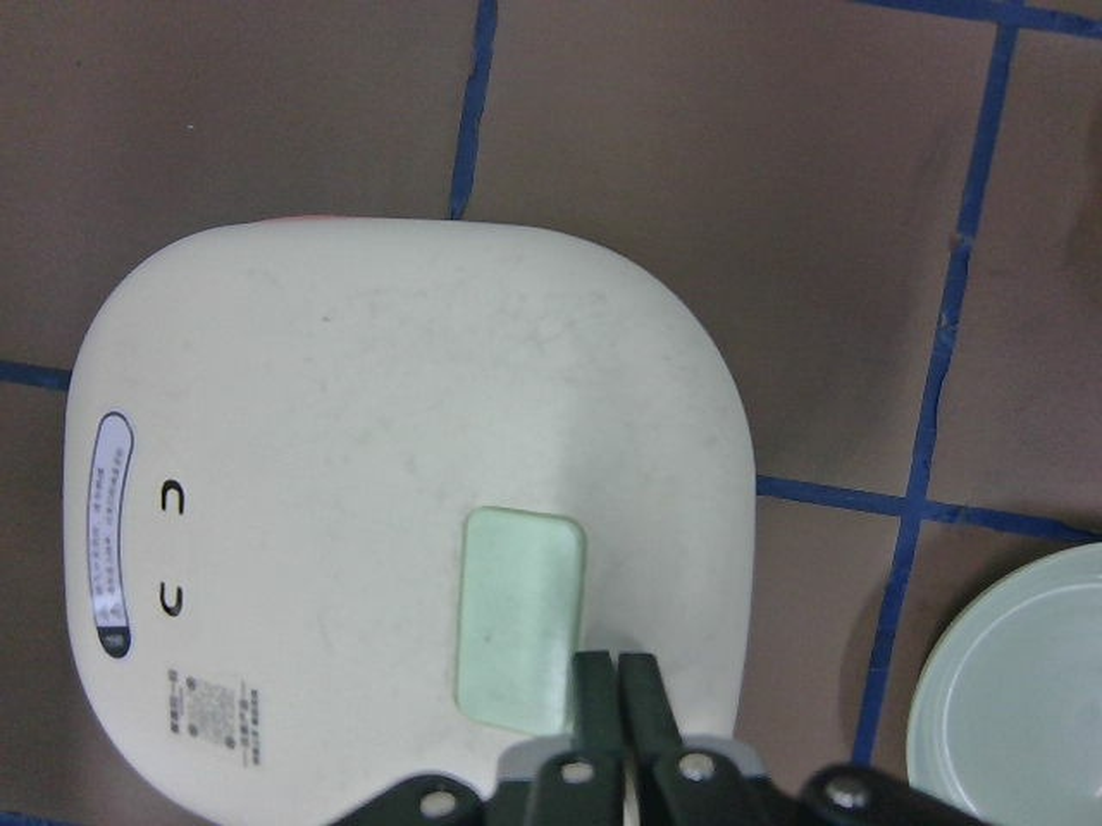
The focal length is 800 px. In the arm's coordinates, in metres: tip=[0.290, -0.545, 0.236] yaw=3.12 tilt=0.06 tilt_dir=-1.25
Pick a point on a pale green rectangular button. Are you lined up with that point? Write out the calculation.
Pale green rectangular button: pixel (520, 616)
Spot straight below the gripper: (608, 649)
Gap right in the image ~ -0.021 m
Gap up in the image ~ 0.008 m
Image right, in the arm's axes = (cos(yaw), sin(yaw)) = (cos(3.12), sin(3.12)) = (-1.000, 0.022)
Image up, in the arm's axes = (-sin(yaw), cos(yaw)) = (-0.022, -1.000)
Move = gap right * image right + gap up * image up = -0.021 * (-1.000, 0.022) + 0.008 * (-0.022, -1.000) = (0.021, -0.008) m
Target = tip + move = (0.290, -0.545) + (0.021, -0.008) = (0.311, -0.553) m
Length of the move = sqrt(0.021**2 + (-0.008)**2) = 0.022 m
Lined up (within 0.02 m)? 0.022 >= 0.02, so no
